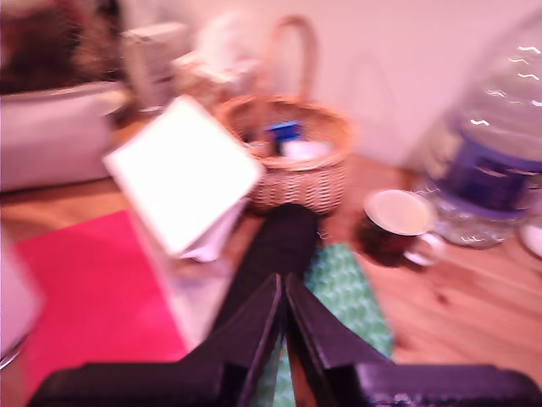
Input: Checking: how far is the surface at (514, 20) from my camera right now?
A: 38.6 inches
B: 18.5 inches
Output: B
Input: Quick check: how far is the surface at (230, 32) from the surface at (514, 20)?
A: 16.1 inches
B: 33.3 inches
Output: A
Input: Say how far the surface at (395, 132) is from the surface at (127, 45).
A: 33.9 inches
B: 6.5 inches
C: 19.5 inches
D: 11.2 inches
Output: C
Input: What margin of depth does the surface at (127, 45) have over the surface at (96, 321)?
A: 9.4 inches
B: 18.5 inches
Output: A
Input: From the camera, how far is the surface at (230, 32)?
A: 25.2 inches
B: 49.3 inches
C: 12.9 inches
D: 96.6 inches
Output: A
